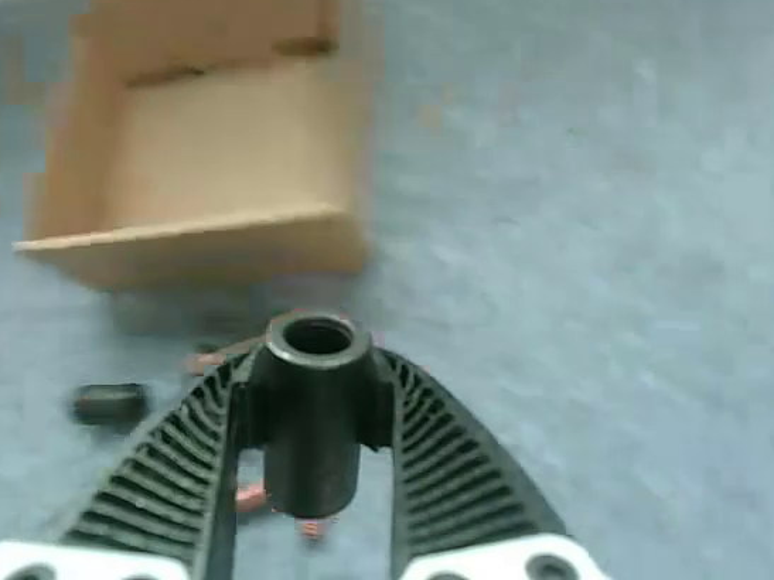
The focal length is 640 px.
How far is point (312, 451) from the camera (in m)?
0.108
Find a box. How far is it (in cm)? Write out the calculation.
Pixel: (205, 135)
Opposite edges: (48, 126), (367, 106)
Size in the image = √((367 - 48)² + (126 - 106)²) = 320 px
Actual size ≈ 15.8 cm
Distance = focal length × actual size / size in the image = 640 × 15.8 / 320 = 31.6 cm
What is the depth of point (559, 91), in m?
0.291
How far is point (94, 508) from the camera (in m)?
0.080
